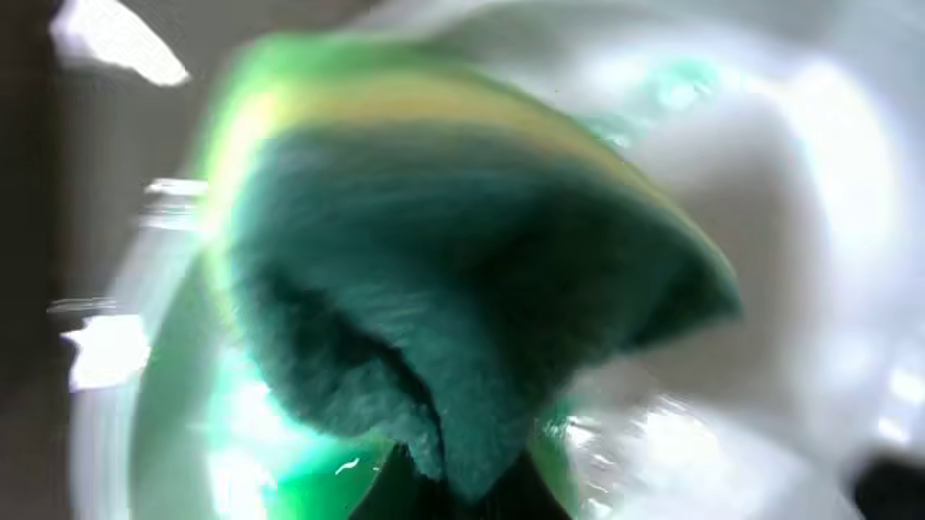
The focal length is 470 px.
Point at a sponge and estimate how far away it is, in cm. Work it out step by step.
Location: (489, 236)
Endpoints: (200, 150), (611, 357)
Apparent size = sqrt((611 - 200)**2 + (357 - 150)**2) = 460 px
True size ~ 8.5 cm
Depth = focal length * true size / apparent size = 470 * 8.5 / 460 = 8.7 cm
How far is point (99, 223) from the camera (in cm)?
7.7
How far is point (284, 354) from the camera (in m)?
0.089
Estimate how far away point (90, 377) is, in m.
0.085
